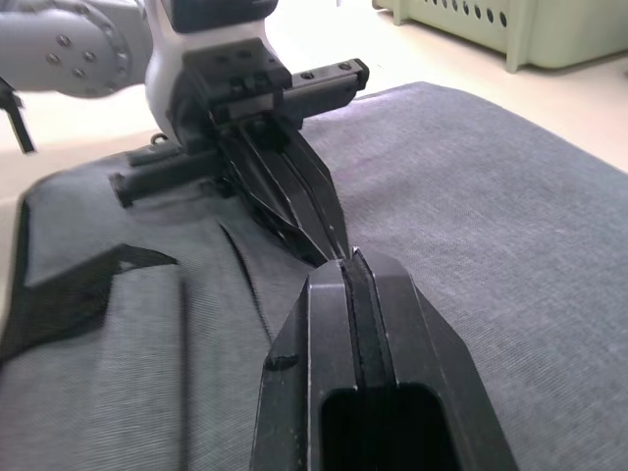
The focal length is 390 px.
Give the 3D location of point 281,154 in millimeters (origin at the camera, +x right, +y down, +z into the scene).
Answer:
(-13, -29, 149)

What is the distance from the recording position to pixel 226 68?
14.2cm

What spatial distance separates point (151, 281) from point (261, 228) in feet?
0.137

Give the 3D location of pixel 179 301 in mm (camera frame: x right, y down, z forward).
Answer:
(-39, 21, 110)

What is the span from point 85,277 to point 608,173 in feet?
0.601

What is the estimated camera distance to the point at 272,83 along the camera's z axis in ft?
0.477

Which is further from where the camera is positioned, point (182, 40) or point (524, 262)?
point (182, 40)

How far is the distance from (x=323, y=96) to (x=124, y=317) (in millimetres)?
120

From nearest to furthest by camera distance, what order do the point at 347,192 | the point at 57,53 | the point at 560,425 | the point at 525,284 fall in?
the point at 560,425 → the point at 525,284 → the point at 347,192 → the point at 57,53

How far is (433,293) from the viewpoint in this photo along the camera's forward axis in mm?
105

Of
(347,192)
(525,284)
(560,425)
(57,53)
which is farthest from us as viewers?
(57,53)

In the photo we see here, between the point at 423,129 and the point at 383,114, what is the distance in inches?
0.84

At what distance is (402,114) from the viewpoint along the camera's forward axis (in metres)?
0.182

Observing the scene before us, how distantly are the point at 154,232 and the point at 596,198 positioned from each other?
0.501 feet

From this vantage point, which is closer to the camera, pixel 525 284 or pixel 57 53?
pixel 525 284

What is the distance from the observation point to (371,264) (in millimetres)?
78

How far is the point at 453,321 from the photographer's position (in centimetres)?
9.7

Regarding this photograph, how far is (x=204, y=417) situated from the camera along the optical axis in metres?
0.085

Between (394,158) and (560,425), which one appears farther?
(394,158)

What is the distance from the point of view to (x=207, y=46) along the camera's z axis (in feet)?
0.475

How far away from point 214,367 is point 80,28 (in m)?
0.183

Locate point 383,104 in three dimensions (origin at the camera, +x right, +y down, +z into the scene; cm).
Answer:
(3.3, -6.1, 19.1)

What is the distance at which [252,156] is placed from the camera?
0.476 ft
